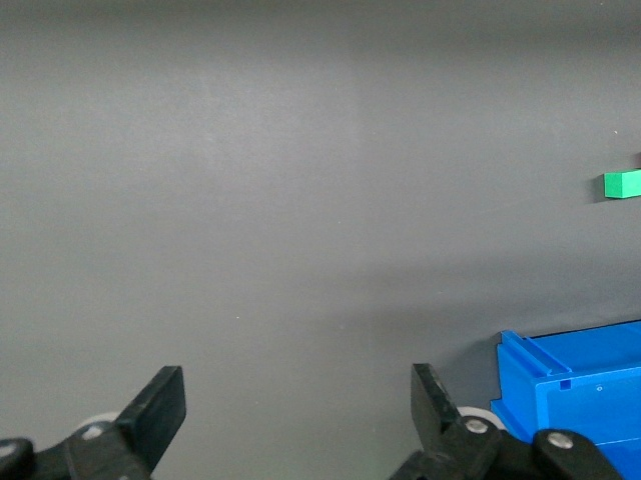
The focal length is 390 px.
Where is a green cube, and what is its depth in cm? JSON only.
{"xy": [623, 182], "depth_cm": 53.8}
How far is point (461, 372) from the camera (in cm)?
61.1
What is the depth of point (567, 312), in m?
0.595
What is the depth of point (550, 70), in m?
0.538
